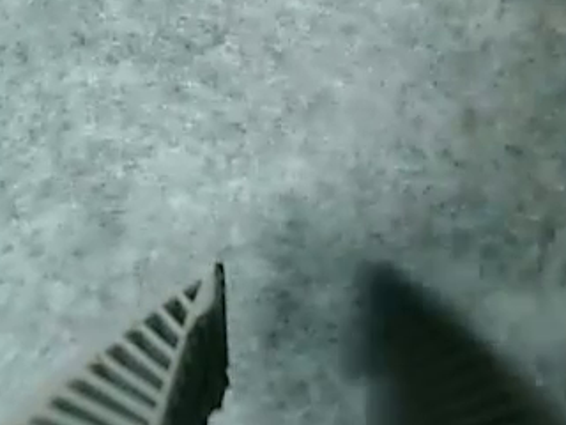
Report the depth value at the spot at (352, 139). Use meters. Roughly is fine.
About 0.14 m
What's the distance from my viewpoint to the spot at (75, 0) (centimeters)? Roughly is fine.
About 14 cm
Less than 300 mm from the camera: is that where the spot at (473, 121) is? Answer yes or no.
Yes
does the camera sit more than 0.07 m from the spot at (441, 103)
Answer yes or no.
Yes
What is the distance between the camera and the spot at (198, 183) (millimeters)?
About 138 mm
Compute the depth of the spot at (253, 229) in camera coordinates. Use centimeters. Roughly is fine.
About 14 cm
